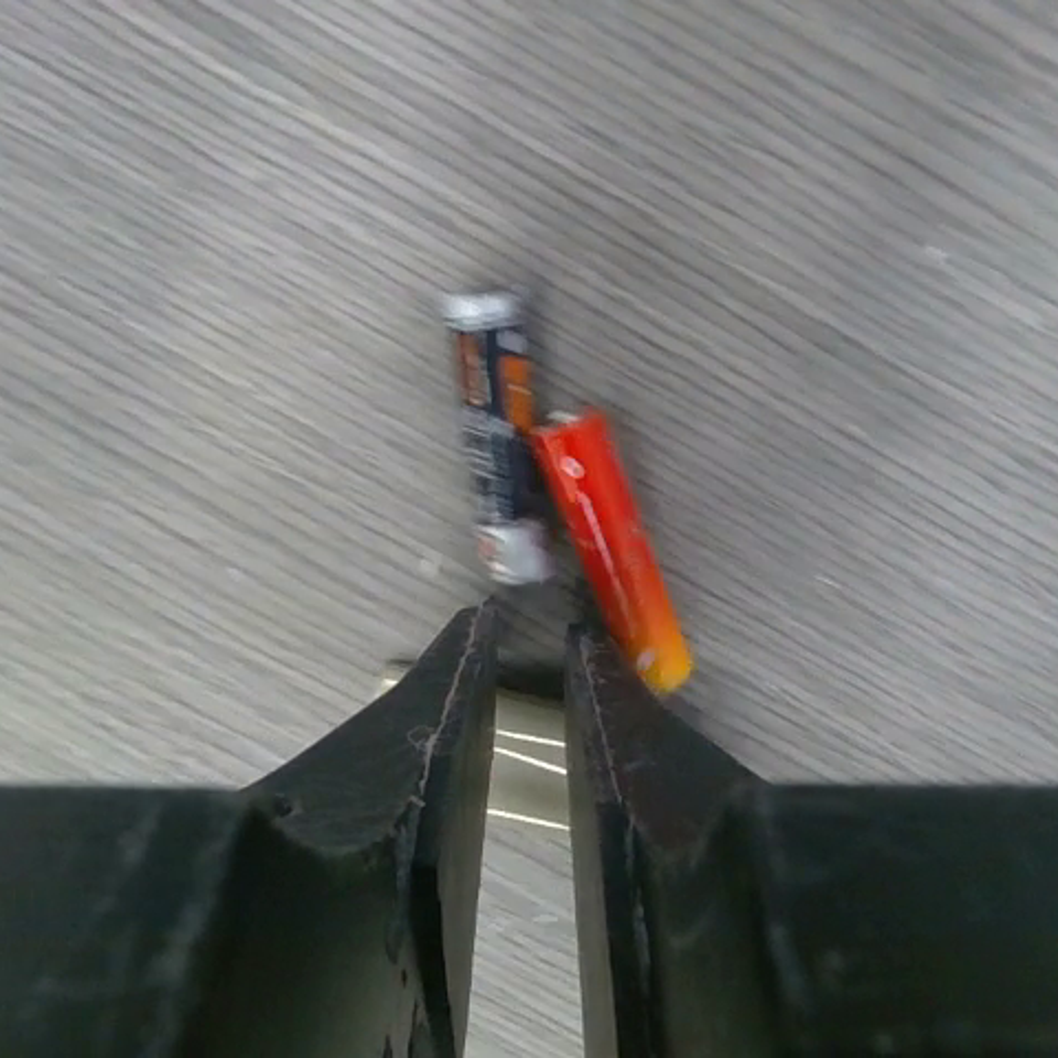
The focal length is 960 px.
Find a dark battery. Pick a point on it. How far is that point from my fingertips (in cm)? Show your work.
Where the fingertips would meet: at (525, 640), depth ≈ 14.9 cm
Dark battery: at (479, 314), depth ≈ 13.0 cm
Forward = object depth - fingertip depth = 13.0 - 14.9 = -1.9 cm
Right of the fingertips ≈ -0.6 cm
Down from the fingertips ≈ -4.7 cm
Straight-line distance = √(forward² + right² + down²) = √((-1.9)² + (-0.6)² + (-4.7)²) = 5.1 cm
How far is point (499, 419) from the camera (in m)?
0.133
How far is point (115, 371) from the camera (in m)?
0.147
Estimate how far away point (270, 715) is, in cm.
16.4
